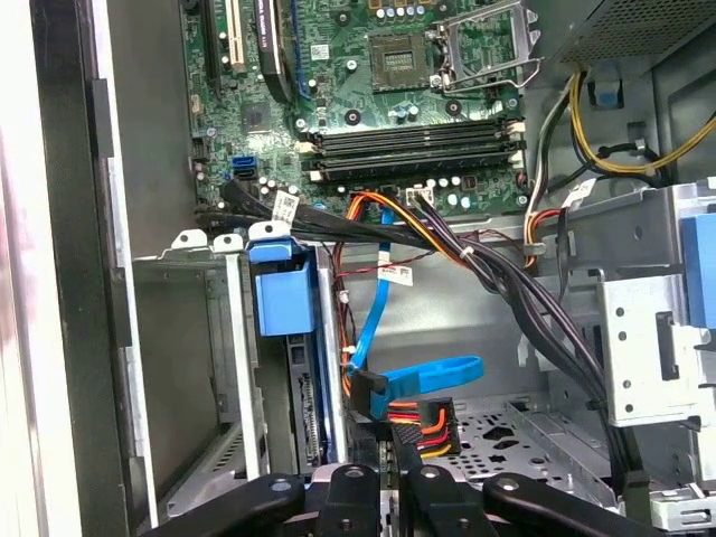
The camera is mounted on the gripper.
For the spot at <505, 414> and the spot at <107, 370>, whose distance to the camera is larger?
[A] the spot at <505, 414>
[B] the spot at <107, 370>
[A]

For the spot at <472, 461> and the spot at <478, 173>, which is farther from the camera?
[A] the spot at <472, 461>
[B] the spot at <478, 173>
[B]

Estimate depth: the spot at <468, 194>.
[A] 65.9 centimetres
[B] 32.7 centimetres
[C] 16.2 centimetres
[B]

